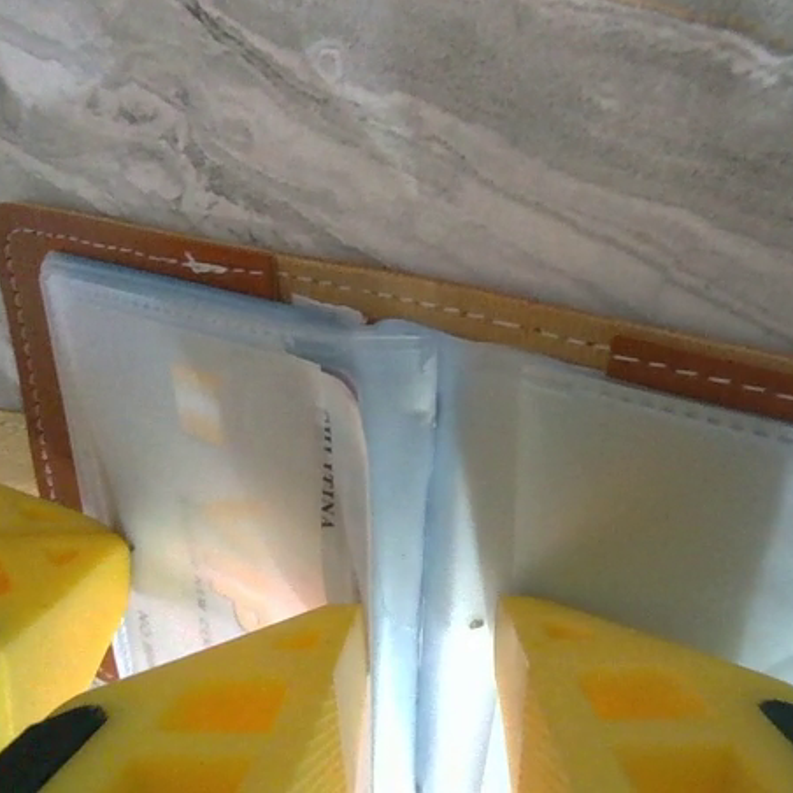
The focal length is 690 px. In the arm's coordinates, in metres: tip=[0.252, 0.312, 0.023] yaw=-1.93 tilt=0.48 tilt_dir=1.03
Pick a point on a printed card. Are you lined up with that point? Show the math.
Printed card: at (239, 495)
Going straight down, the gripper lands at: (437, 625)
Error right in the image ≈ -0.031 m
Error up in the image ≈ 0.014 m
Image right, in the arm's axes = (cos(yaw), sin(yaw)) = (cos(-1.93), sin(-1.93)) = (-0.352, -0.936)
Image up, in the arm's axes = (-sin(yaw), cos(yaw)) = (0.936, -0.352)
Move = error right × image right + error up × image up = -0.031 × (-0.352, -0.936) + 0.014 × (0.936, -0.352) = (0.024, 0.024) m
New position = tip + move = (0.252, 0.312) + (0.024, 0.024) = (0.276, 0.336) m
Distance to move = √(0.024² + 0.024²) = 0.034 m
Lined up (within 0.02 m)? 0.034 ≥ 0.02, so no
